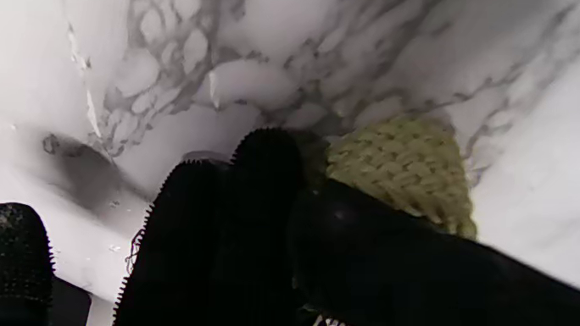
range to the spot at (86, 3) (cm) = 9
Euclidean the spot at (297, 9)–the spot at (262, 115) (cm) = 3
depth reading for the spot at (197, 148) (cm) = 13
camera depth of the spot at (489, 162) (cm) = 14
